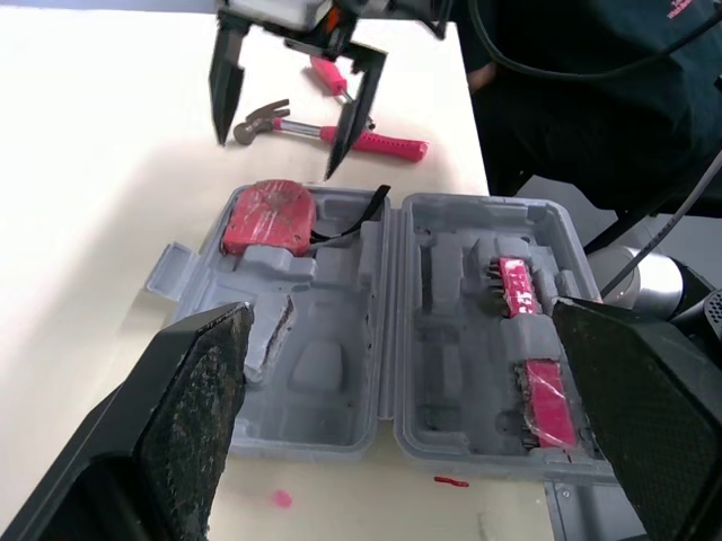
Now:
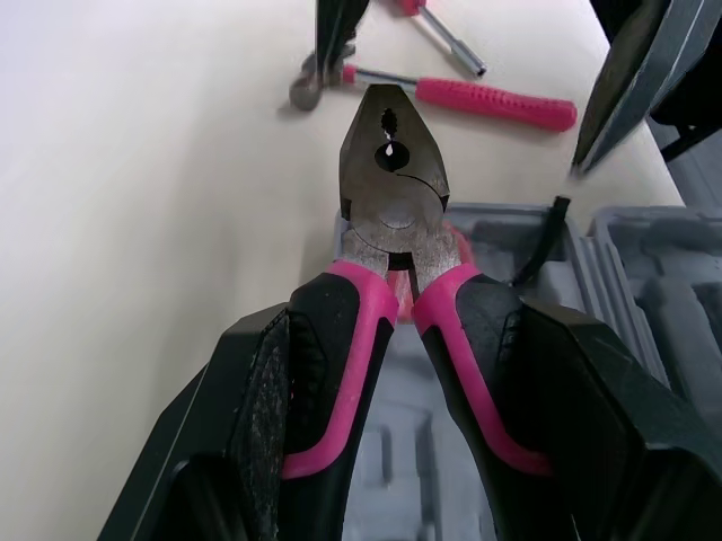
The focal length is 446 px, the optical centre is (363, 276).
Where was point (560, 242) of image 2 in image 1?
[379, 211]
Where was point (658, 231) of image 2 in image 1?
[451, 210]
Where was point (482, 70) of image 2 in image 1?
[372, 124]
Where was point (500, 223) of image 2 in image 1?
[342, 200]
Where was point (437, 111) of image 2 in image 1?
[333, 145]
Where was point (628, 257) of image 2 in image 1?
[430, 226]
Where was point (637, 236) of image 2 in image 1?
[437, 212]
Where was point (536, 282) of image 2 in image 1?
[359, 235]
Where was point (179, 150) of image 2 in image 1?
[154, 161]
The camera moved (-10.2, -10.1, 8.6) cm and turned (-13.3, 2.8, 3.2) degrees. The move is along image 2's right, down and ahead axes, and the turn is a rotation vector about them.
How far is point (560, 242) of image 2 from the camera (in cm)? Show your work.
Same point in image 1: (379, 211)
Lens distortion: small
Without the rotation = (379, 211) rotated by (13.3, -2.8, -3.2) degrees = (351, 99)
Disparity in x = 351 − 560 = -209 px
Pixels from centre = 351 − 363 = -12 px
Depth = (focal length × move right − pixels from centre × move ahead) ÷ disparity = (446 × (-10.2) − (-12) × 8.6) ÷ (-209) = (-4549.2 − (-103.2)) ÷ (-209) = -4446 ÷ (-209) = 21.3 cm
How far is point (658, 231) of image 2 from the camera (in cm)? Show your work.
Same point in image 1: (451, 210)
Lens distortion: small
Without the rotation = (451, 210) rotated by (13.3, -2.8, -3.2) degrees = (426, 95)
Disparity in x = 426 − 658 = -232 px
Pixels from centre = 426 − 363 = 63 px
Depth = (focal length × move right − pixels from centre × move ahead) ÷ disparity = (446 × (-10.2) − 63 × 8.6) ÷ (-232) = (-4549.2 − 541.8) ÷ (-232) = -5091 ÷ (-232) = 21.9 cm
